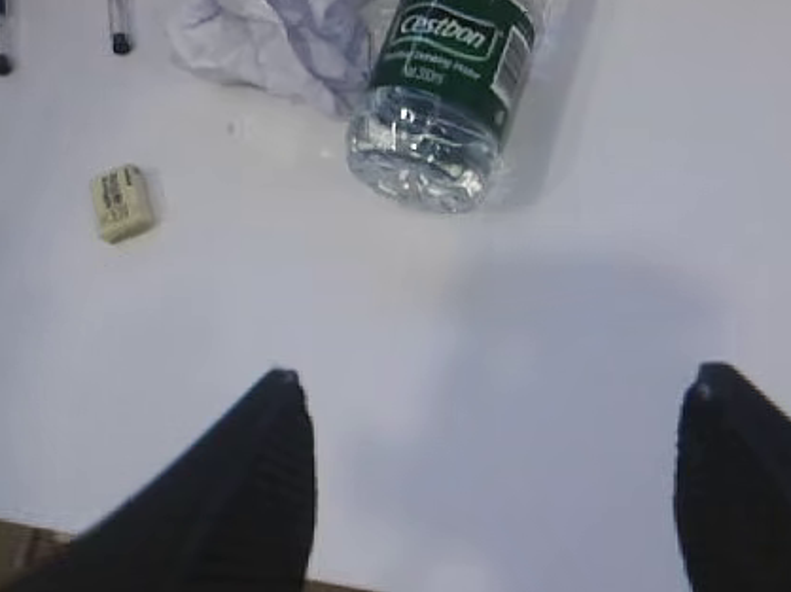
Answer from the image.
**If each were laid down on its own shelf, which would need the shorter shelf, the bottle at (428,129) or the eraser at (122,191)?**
the eraser

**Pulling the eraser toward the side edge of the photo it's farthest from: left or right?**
right

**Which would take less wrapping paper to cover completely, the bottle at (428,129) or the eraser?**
the eraser

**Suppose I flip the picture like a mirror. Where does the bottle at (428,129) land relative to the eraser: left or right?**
left

